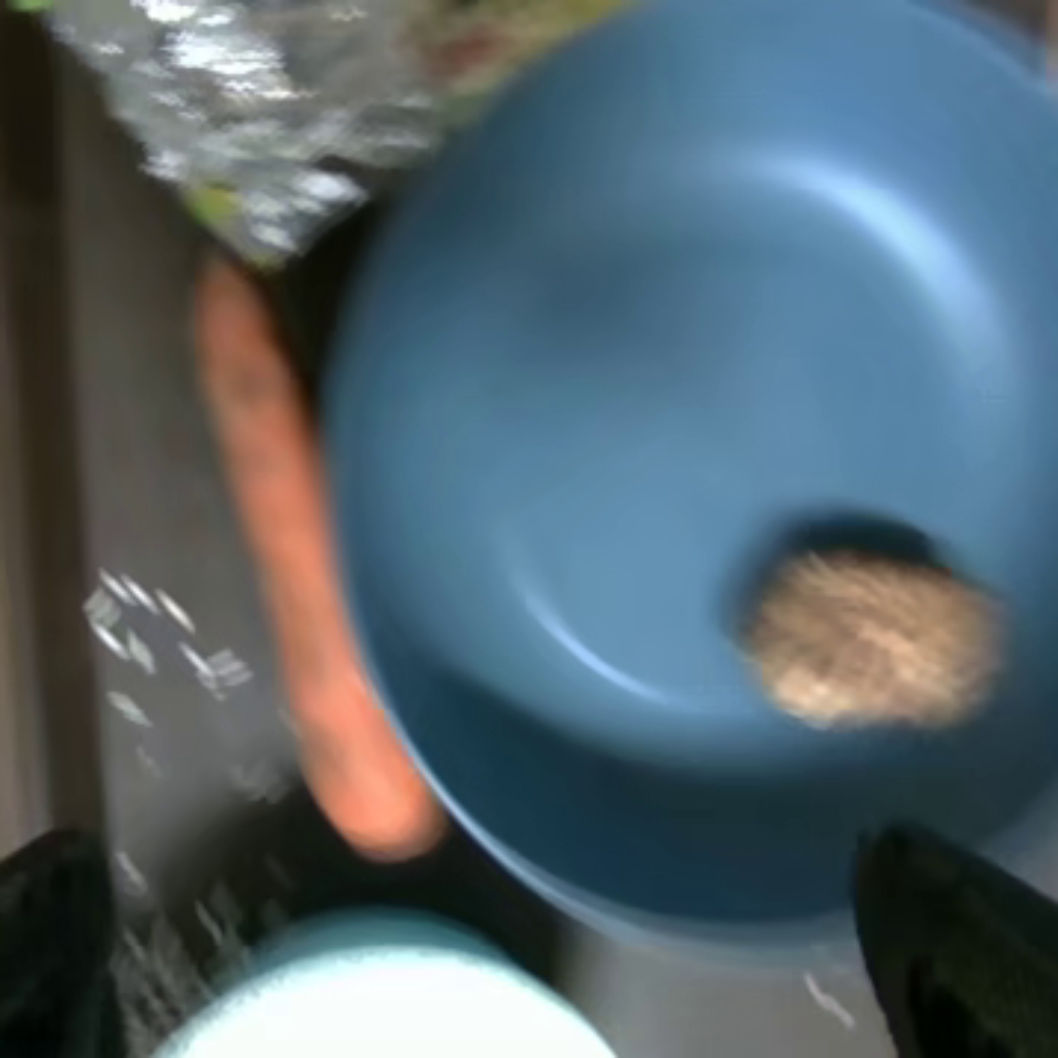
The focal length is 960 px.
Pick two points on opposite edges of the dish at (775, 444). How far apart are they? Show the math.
True size ≈ 19.7 cm
Edge pixels: (469, 131), (1053, 778)
Size in the image = √((1053 − 469)² + (778 − 131)²) = 872 px
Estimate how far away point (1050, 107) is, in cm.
20.5
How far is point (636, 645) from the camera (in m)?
0.242
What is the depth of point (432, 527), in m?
0.229
